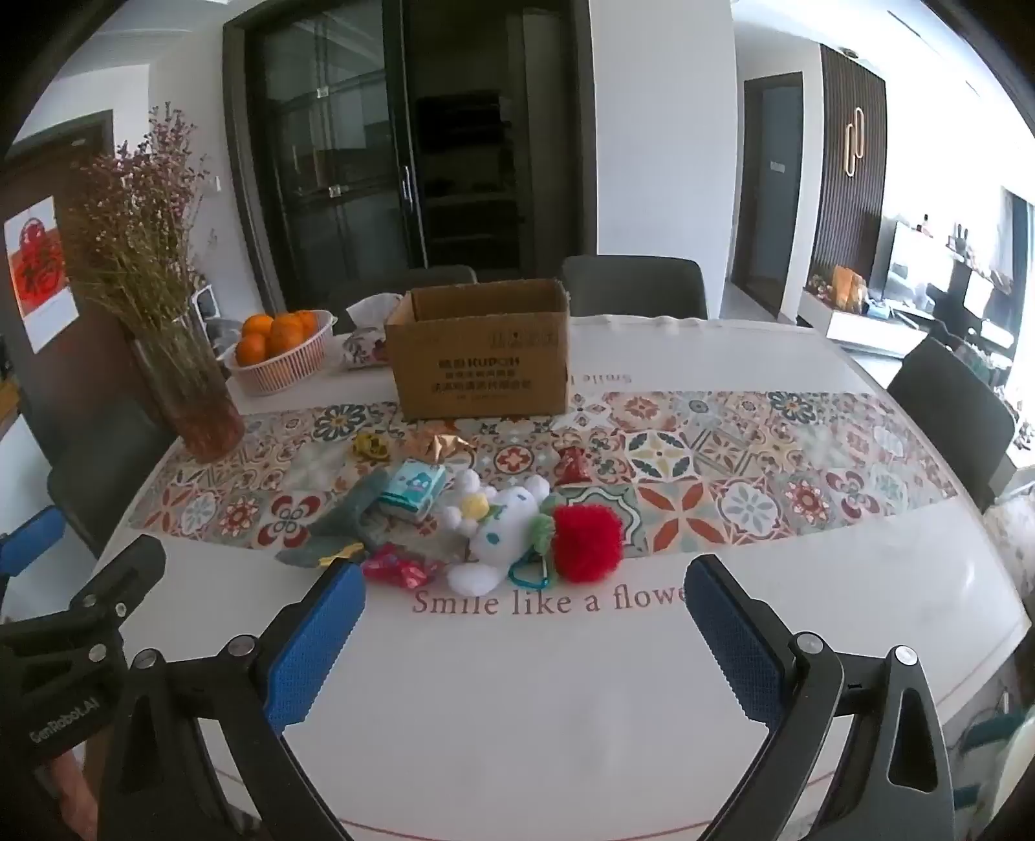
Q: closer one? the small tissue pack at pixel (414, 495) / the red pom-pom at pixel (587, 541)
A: the red pom-pom
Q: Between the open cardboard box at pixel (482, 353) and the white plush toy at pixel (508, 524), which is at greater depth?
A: the open cardboard box
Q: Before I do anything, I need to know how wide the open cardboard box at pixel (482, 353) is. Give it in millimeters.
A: 233 millimeters
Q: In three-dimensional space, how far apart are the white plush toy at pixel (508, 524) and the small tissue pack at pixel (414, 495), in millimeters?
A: 123 millimeters
